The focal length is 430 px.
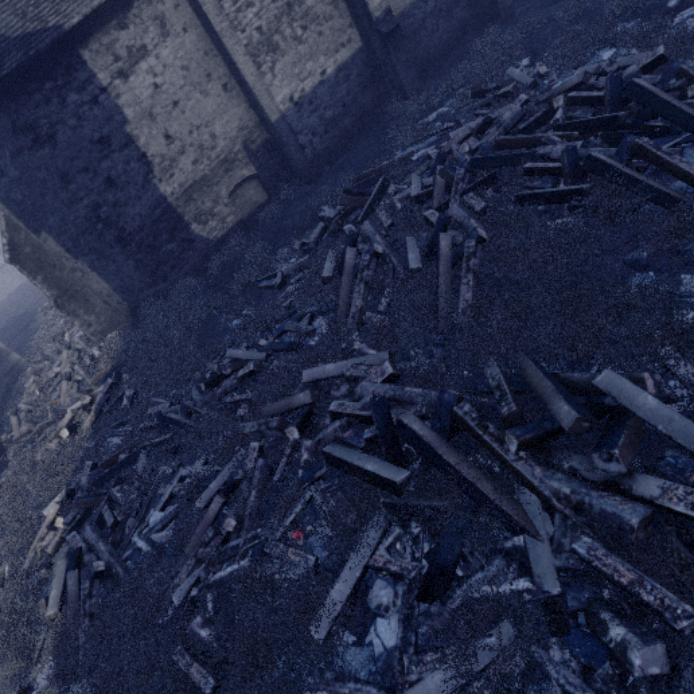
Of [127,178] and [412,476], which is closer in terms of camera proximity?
[412,476]

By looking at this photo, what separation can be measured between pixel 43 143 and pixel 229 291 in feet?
21.6

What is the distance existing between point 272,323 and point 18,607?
704 centimetres

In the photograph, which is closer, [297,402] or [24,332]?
[297,402]

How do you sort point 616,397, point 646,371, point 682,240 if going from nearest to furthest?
point 616,397
point 646,371
point 682,240

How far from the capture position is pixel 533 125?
9.30 metres

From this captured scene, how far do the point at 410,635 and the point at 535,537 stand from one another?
1.47m

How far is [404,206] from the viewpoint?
9452 mm

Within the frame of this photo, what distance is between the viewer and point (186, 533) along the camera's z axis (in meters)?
6.06

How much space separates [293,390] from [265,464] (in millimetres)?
1445

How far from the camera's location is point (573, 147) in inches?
287

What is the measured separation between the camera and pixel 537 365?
5.14 metres

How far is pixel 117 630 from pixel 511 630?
16.6 feet

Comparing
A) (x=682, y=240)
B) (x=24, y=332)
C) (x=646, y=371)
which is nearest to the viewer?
(x=646, y=371)

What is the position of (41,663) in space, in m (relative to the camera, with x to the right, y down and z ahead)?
(-4.69, 4.86, 5.88)

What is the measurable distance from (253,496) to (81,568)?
3884 mm

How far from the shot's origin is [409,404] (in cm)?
559

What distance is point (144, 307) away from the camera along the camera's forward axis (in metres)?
15.3

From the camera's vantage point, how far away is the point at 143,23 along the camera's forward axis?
1241 cm

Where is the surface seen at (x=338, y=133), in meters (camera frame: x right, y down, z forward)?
(-0.38, -7.32, 15.61)

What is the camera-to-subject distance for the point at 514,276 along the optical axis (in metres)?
6.42

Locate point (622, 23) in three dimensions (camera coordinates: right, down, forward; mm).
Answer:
(5890, -6935, 10431)

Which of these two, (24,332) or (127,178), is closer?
(127,178)
